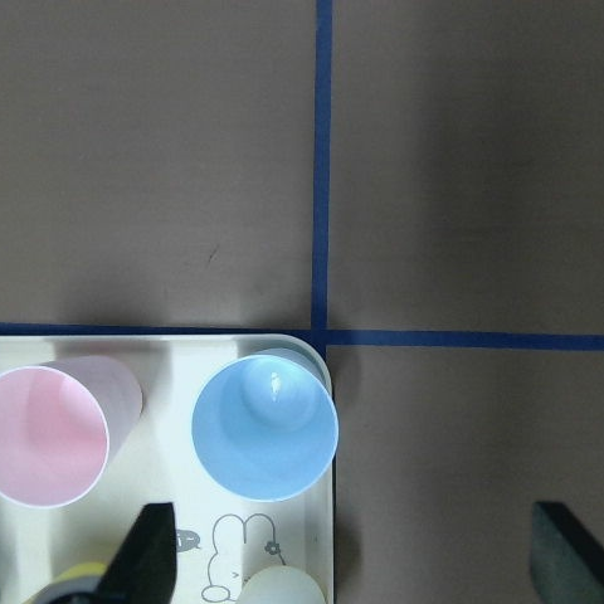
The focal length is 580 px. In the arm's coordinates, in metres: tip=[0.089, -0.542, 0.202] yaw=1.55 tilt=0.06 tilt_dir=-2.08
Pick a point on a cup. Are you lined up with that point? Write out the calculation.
Cup: at (49, 424)
Going straight down, the gripper lands at: (350, 368)
Offset right in the image ≈ -0.173 m
Offset up in the image ≈ -0.024 m
Image right, in the arm's axes = (cos(yaw), sin(yaw)) = (cos(1.55), sin(1.55)) = (0.021, 1.000)
Image up, in the arm's axes = (-sin(yaw), cos(yaw)) = (-1.000, 0.021)
Move = offset right × image right + offset up × image up = -0.173 × (0.021, 1.000) + (-0.024) × (-1.000, 0.021) = (0.020, -0.174) m
Target = tip + move = (0.089, -0.542) + (0.020, -0.174) = (0.109, -0.716) m
Length of the move = √(0.020² + (-0.174)²) = 0.175 m
Lined up (within 0.02 m)? 0.175 ≥ 0.02, so no
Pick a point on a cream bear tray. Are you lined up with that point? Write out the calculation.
Cream bear tray: at (230, 537)
Going straight down, the gripper lands at: (350, 368)
Offset right in the image ≈ -0.080 m
Offset up in the image ≈ -0.114 m
Image right, in the arm's axes = (cos(yaw), sin(yaw)) = (cos(1.55), sin(1.55)) = (0.021, 1.000)
Image up, in the arm's axes = (-sin(yaw), cos(yaw)) = (-1.000, 0.021)
Move = offset right × image right + offset up × image up = -0.080 × (0.021, 1.000) + (-0.114) × (-1.000, 0.021) = (0.112, -0.082) m
Target = tip + move = (0.089, -0.542) + (0.112, -0.082) = (0.201, -0.624) m
Length of the move = √(0.112² + (-0.082)²) = 0.139 m
Lined up (within 0.02 m)? 0.139 ≥ 0.02, so no
